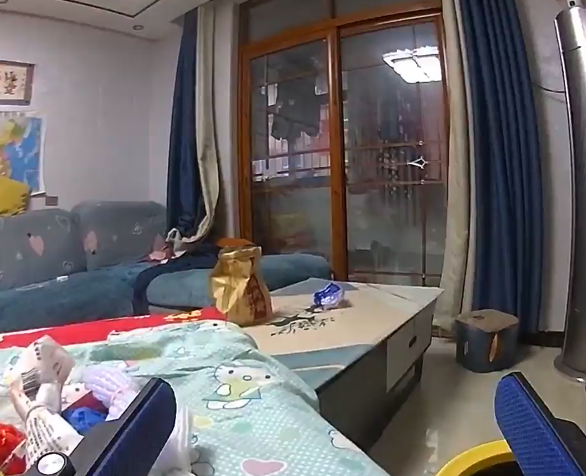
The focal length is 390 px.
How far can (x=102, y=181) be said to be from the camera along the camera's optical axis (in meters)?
3.219

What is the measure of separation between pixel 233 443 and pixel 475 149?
200.0cm

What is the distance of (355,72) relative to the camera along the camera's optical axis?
264.3cm

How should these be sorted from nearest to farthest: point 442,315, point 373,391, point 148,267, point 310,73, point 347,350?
point 347,350 < point 373,391 < point 442,315 < point 148,267 < point 310,73

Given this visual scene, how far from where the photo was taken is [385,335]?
1.094 m

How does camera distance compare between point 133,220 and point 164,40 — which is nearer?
point 133,220

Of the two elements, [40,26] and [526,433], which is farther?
[40,26]

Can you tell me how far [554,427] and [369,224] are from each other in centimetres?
267.4

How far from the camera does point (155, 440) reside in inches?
3.49

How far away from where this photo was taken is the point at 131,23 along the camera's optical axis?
3.098 m

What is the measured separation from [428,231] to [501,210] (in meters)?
0.662

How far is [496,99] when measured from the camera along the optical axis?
5.936ft

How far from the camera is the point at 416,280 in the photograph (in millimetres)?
2519

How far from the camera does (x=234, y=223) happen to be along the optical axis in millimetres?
3110

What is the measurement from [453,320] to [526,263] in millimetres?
521

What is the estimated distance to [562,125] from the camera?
5.621ft

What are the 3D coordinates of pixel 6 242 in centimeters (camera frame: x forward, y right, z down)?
(217.3, -199.1, -2.5)

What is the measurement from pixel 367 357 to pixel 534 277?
1.341 m

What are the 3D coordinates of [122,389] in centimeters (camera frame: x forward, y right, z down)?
(28.5, -14.4, 12.1)

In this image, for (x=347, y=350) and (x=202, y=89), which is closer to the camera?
(x=347, y=350)

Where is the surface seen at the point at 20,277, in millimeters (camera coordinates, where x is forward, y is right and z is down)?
(2200, -1877, 210)

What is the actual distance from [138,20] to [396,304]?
3.405 metres

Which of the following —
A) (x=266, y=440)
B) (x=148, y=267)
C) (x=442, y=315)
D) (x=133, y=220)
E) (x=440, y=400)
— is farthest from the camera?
(x=133, y=220)
